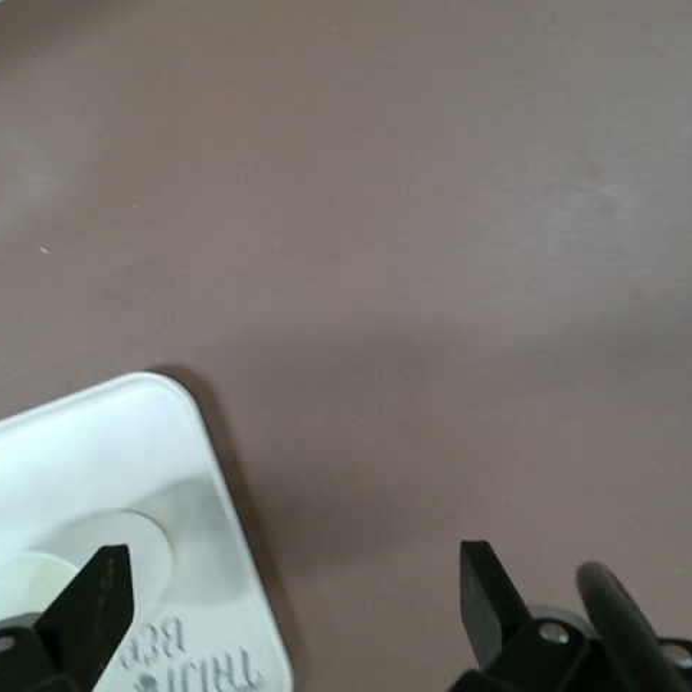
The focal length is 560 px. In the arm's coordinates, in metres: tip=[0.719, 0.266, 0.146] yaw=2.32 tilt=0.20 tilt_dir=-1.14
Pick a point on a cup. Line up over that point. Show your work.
Cup: pixel (28, 590)
Going straight down, the gripper lands at: (362, 441)
Gap right in the picture ≈ -0.166 m
Gap up in the picture ≈ -0.070 m
Picture right, in the arm's axes = (cos(yaw), sin(yaw)) = (cos(2.32), sin(2.32)) = (-0.681, 0.732)
Picture up, in the arm's axes = (-sin(yaw), cos(yaw)) = (-0.732, -0.681)
Move = gap right × picture right + gap up × picture up = -0.166 × (-0.681, 0.732) + (-0.070) × (-0.732, -0.681) = (0.164, -0.074) m
New position = tip + move = (0.719, 0.266) + (0.164, -0.074) = (0.883, 0.192) m
Length of the move = √(0.164² + (-0.074)²) = 0.180 m
Lined up to begin with (within 0.02 m)? 0.180 ≥ 0.02, so no
